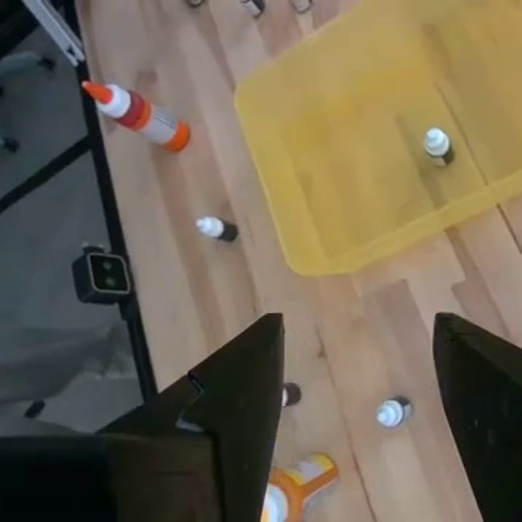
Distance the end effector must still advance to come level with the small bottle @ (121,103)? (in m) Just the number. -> 0.356
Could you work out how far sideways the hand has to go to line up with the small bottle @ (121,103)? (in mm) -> 197 left
